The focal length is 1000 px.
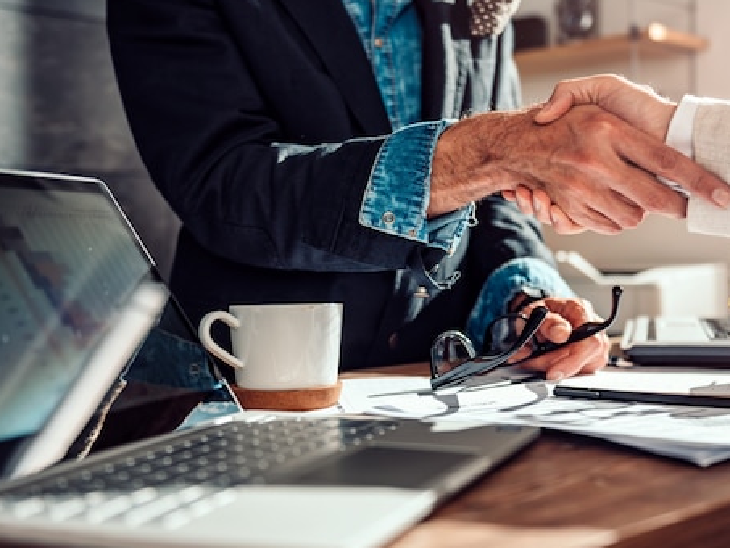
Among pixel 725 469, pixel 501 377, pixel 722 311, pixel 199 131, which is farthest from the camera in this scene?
pixel 722 311

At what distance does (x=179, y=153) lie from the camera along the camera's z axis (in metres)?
1.22

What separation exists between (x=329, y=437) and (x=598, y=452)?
0.58 feet

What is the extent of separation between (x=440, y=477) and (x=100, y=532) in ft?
0.58

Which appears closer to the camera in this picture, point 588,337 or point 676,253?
point 588,337

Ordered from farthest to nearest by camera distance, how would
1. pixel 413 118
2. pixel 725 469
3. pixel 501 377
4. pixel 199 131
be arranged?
pixel 413 118, pixel 199 131, pixel 501 377, pixel 725 469

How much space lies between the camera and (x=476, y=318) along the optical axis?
1.28 m

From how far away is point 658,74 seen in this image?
318 centimetres

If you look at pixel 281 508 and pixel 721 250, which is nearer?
pixel 281 508

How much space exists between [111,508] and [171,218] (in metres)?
2.42

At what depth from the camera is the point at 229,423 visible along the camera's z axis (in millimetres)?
718

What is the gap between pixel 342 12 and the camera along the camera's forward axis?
133 centimetres

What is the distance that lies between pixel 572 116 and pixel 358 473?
23.4 inches

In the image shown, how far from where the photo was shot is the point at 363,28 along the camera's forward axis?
1.41m

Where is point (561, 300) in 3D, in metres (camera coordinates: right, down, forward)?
(0.23, 0.03, 1.18)

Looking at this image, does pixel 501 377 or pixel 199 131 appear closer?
pixel 501 377

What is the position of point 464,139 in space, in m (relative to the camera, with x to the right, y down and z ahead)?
(0.10, -0.14, 1.04)

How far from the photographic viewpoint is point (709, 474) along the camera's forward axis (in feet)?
1.89

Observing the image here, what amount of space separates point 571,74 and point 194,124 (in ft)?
8.13

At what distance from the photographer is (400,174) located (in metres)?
1.00

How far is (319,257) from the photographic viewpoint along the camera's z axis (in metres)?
1.10

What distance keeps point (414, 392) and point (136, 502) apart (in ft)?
1.61

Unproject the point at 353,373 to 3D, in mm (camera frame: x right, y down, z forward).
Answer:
(-13, 116, 1169)
